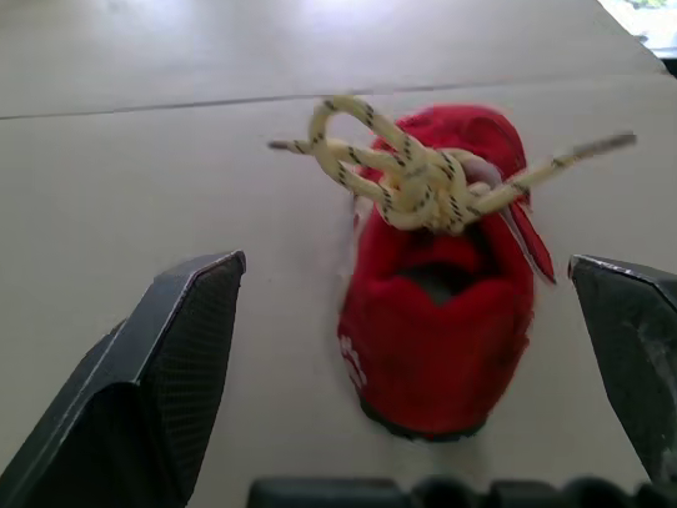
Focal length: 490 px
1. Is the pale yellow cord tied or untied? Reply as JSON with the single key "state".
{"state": "tied"}
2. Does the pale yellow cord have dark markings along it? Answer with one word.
Yes
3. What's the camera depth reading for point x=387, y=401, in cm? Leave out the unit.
13.2
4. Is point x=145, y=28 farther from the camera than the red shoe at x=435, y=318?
yes
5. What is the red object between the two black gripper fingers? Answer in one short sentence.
It is a shoe.
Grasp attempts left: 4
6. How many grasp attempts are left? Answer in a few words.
4 grasp attempts
